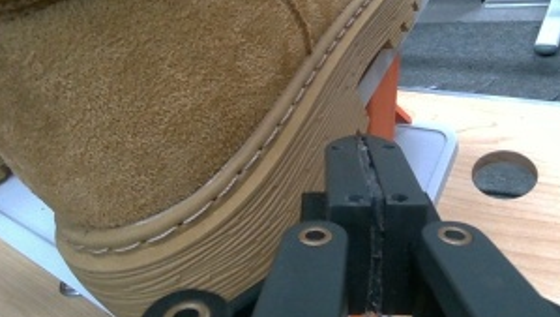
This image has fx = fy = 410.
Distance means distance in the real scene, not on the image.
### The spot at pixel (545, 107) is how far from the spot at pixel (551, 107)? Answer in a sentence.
My estimate is 0.4 centimetres.

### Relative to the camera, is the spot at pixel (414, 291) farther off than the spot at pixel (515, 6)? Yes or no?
No.

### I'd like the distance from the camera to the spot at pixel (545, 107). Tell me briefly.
Estimated at 33.7 centimetres.

